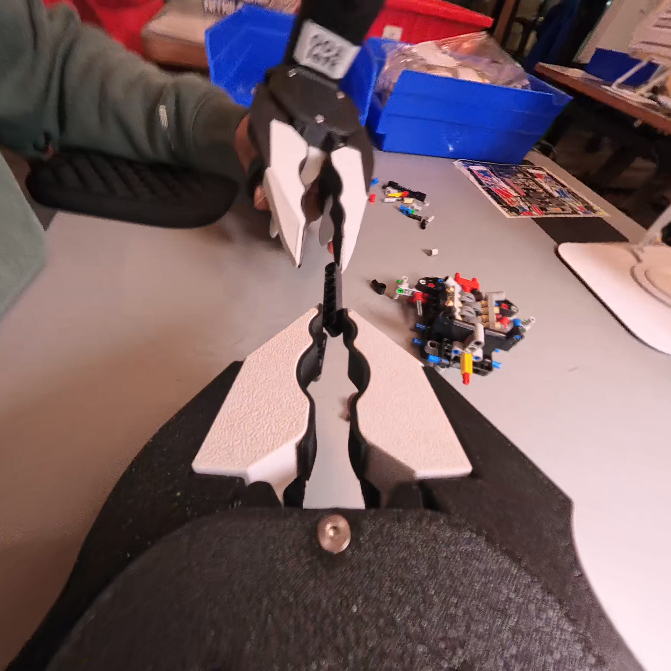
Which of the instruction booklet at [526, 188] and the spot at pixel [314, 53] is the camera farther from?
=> The instruction booklet at [526, 188].
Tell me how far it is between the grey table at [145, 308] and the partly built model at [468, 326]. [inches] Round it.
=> 10 inches.
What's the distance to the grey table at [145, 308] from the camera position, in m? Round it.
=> 0.22 metres.
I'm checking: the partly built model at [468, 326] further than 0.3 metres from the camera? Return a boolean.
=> False
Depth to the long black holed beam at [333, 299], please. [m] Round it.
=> 0.15 metres.
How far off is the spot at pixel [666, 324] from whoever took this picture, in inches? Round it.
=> 12 inches.
